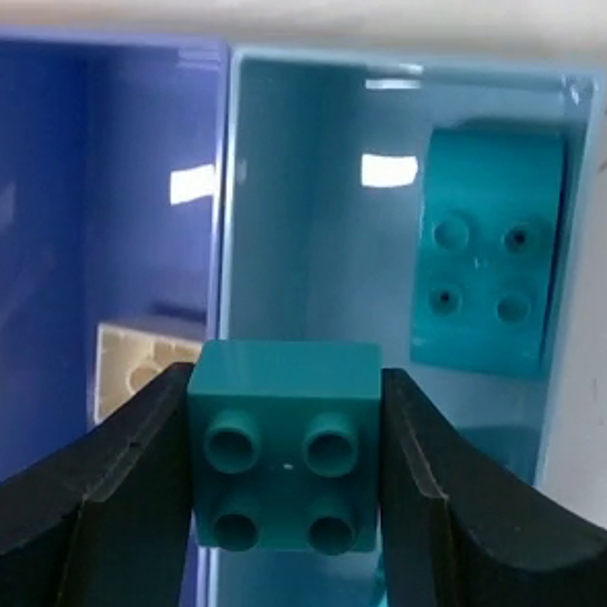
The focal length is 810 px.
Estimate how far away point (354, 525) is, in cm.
12.7
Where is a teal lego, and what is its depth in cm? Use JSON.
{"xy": [284, 412], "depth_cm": 12.5}
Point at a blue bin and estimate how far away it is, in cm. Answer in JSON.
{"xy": [330, 128], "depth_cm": 23.3}
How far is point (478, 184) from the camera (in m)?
0.19
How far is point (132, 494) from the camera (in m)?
0.10
